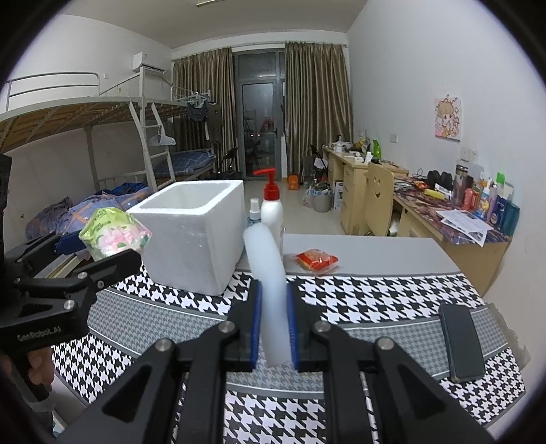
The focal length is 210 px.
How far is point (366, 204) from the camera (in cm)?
128.2
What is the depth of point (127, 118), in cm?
197.6
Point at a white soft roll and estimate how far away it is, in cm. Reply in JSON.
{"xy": [262, 252], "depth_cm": 14.4}
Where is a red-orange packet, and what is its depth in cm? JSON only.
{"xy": [315, 261], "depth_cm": 40.5}
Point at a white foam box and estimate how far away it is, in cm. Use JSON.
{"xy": [194, 221], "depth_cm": 28.0}
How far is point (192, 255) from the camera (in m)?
0.311
